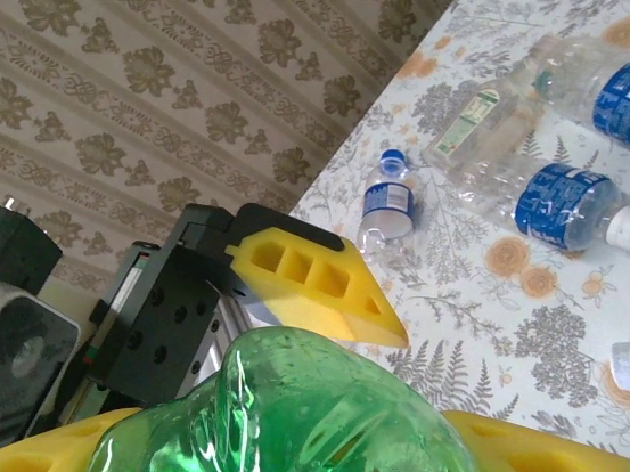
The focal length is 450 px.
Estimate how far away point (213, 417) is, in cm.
6.6
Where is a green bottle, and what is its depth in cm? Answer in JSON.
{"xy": [302, 440], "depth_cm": 6.3}
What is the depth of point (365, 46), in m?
0.700
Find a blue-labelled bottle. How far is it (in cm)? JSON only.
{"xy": [569, 206], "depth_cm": 33.8}
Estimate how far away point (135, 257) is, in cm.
16.7
